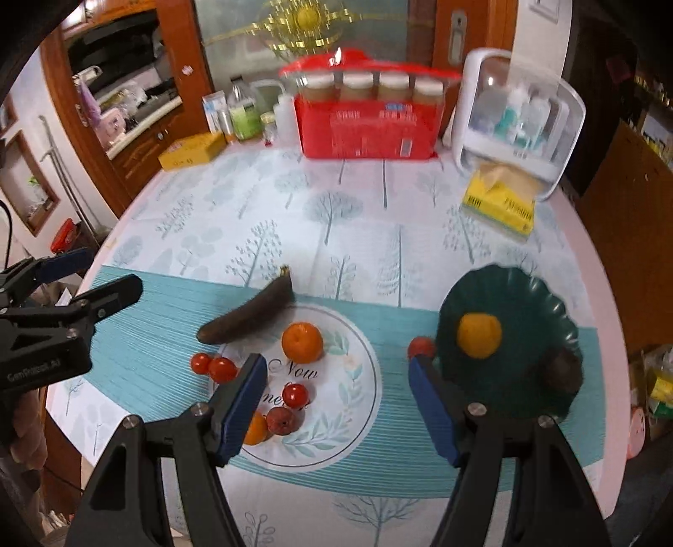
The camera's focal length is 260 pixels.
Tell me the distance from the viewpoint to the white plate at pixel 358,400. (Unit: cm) 26.1
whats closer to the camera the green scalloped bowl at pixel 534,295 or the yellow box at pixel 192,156 green scalloped bowl
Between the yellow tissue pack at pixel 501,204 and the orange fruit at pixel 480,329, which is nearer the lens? orange fruit
